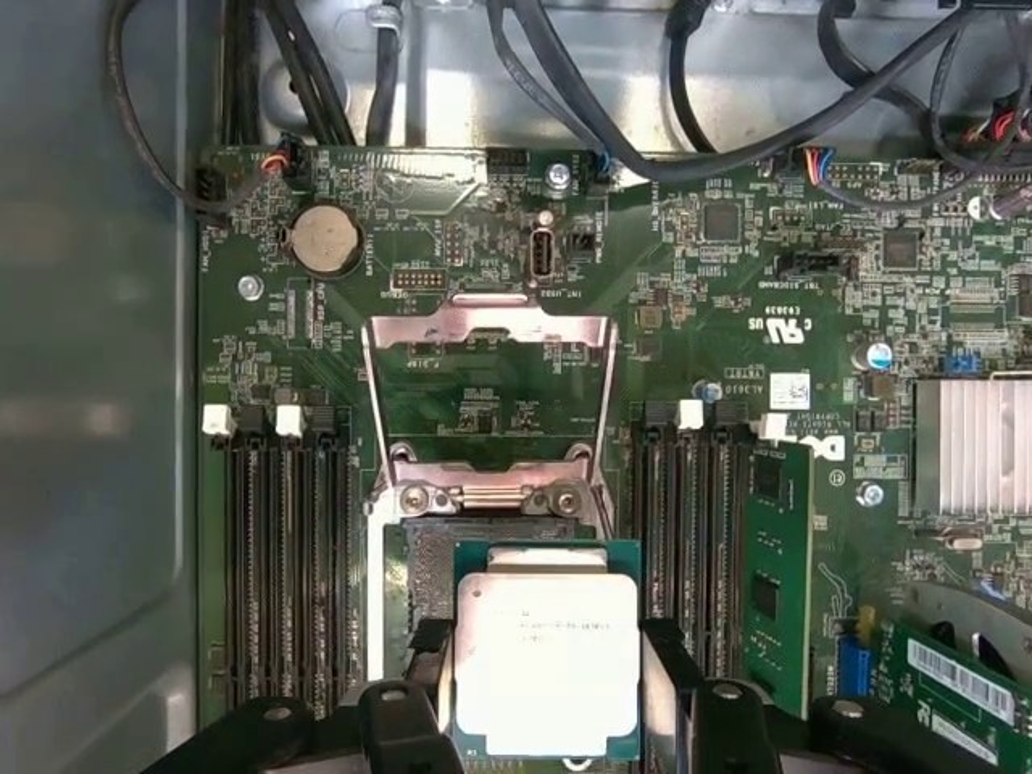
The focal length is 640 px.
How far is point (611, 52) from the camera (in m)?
0.21
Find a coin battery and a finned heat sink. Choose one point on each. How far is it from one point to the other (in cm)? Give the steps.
Coin battery: pixel (324, 241), depth ≈ 19.0 cm
Finned heat sink: pixel (968, 444), depth ≈ 19.3 cm
Gap across the image ≈ 20.4 cm
Depth gap = 19.3 − 19.0 = 0.3 cm
Distance = √(gap across the image² + depth gap²) = √(20.4² + 0.3²) = 20.4 cm
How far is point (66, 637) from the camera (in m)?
0.14
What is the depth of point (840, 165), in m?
0.20
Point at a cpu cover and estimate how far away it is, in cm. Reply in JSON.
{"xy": [492, 316], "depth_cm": 19.8}
